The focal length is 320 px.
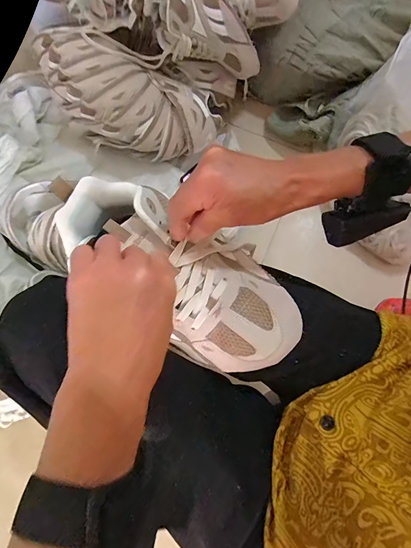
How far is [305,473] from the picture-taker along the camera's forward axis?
28.6 cm

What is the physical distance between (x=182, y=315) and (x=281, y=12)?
62.5cm

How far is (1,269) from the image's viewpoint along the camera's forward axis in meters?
0.66

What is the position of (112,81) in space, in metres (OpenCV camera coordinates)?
(-0.180, -0.370, 0.618)

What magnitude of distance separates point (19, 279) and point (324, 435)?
0.62 meters

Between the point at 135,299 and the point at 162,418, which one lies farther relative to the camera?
the point at 162,418

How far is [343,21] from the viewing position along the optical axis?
655 mm

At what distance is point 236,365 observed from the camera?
0.31 meters

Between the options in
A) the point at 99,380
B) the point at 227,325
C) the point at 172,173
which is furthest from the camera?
the point at 172,173

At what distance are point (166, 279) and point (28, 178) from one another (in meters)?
0.68

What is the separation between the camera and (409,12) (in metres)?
0.66

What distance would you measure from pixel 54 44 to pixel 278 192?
667 millimetres

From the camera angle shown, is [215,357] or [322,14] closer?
[215,357]

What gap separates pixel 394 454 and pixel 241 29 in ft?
2.28

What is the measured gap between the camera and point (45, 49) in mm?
665

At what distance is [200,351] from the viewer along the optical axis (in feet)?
1.02

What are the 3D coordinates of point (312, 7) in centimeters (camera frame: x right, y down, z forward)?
(21.3, -53.1, 63.9)

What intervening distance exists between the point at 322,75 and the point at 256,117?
7.08 inches

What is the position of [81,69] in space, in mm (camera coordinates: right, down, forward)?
(-242, -398, 626)

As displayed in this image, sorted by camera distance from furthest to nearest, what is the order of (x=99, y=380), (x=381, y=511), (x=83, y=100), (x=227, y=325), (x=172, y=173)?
1. (x=172, y=173)
2. (x=83, y=100)
3. (x=227, y=325)
4. (x=381, y=511)
5. (x=99, y=380)

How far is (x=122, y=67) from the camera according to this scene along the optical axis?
640 mm

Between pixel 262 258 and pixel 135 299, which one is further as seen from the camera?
pixel 262 258

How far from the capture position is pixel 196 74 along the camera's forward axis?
700mm
